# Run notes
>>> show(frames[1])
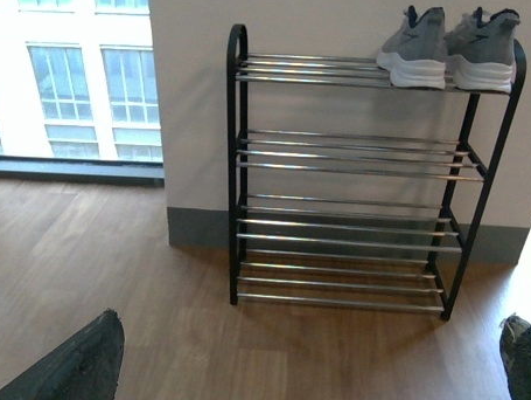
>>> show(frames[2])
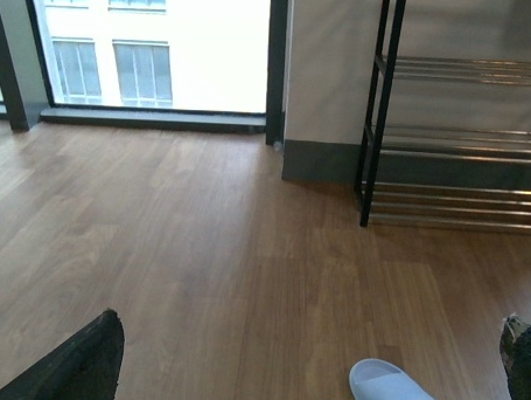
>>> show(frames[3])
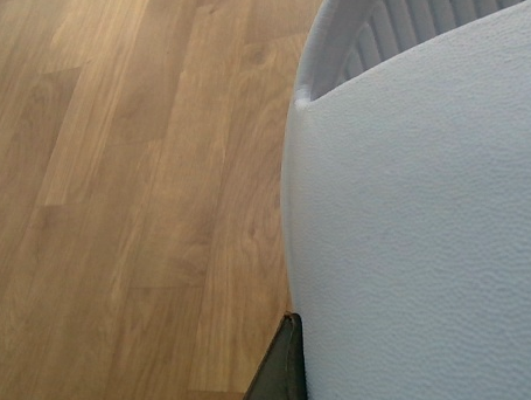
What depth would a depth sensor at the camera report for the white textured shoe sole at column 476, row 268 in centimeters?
5.8 cm
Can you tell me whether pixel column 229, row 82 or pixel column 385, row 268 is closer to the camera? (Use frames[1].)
pixel column 229, row 82
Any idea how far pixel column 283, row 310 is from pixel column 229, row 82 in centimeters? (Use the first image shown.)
47.8 cm
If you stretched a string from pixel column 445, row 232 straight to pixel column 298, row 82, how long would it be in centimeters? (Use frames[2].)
47.3 cm
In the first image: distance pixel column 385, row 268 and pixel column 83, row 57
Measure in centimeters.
115.3 cm
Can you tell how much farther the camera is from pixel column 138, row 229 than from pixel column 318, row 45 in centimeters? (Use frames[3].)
52.0 cm
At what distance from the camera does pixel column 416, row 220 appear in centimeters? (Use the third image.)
6.3 cm
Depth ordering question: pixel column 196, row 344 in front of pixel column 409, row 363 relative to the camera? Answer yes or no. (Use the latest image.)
no
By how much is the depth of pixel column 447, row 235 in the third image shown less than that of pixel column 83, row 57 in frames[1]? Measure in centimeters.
146.9 cm
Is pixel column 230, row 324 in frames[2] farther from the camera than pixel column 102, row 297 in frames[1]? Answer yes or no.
no
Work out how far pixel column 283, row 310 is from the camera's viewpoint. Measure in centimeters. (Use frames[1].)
98.1 cm
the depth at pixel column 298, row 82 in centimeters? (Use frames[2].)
109.7 cm
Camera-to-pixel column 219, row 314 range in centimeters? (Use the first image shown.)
97.0 cm
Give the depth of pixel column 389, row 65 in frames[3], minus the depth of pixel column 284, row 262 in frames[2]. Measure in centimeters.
-84.6 cm
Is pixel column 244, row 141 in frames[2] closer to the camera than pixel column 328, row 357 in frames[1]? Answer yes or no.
no
